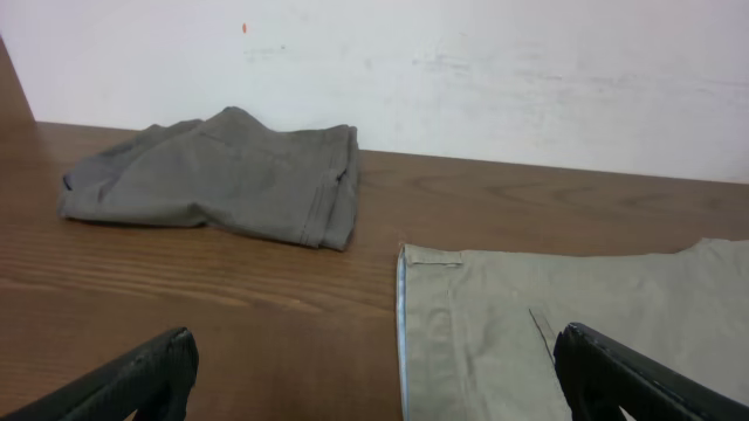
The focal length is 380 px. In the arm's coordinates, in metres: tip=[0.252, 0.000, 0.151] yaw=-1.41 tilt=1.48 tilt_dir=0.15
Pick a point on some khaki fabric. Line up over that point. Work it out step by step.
Khaki fabric: at (664, 302)
Going straight down, the gripper lands: below the image
Offset right in the image ≈ 0.295 m
Offset up in the image ≈ 0.199 m
Image right, in the arm's axes = (cos(yaw), sin(yaw)) = (cos(-1.41), sin(-1.41)) = (0.160, -0.987)
Image up, in the arm's axes = (-sin(yaw), cos(yaw)) = (0.987, 0.160)
Move = offset right × image right + offset up × image up = 0.295 × (0.160, -0.987) + 0.199 × (0.987, 0.160) = (0.244, -0.259) m
New position = tip + move = (0.252, 0.000) + (0.244, -0.259) = (0.496, -0.259) m
Distance to move = √(0.244² + (-0.259)²) = 0.356 m
Lined up to begin with (within 0.02 m)? 0.356 ≥ 0.02, so no
